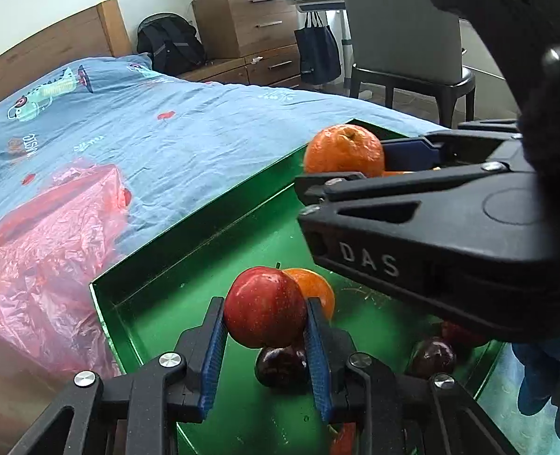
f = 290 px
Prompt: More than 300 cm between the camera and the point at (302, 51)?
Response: No

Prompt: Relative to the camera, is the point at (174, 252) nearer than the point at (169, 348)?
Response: No

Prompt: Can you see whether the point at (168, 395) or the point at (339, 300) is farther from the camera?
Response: The point at (339, 300)

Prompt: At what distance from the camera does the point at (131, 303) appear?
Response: 19.2 cm

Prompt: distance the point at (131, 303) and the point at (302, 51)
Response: 151.3 cm

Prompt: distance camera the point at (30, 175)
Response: 46.9 cm

